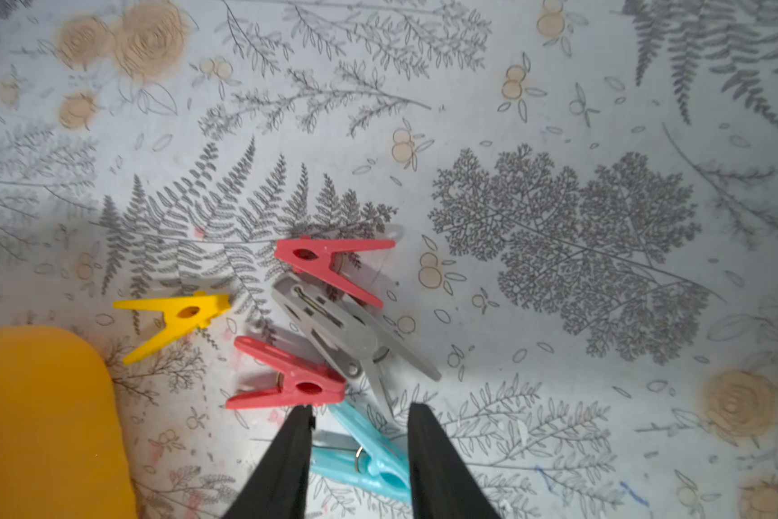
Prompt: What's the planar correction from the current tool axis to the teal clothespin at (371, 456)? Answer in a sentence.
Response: Go 0.5 centimeters right and 4.7 centimeters down.

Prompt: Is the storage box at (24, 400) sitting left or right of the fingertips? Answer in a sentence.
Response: It's left for the storage box at (24, 400).

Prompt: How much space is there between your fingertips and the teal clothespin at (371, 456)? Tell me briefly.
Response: Around 5.0 centimeters to the teal clothespin at (371, 456).

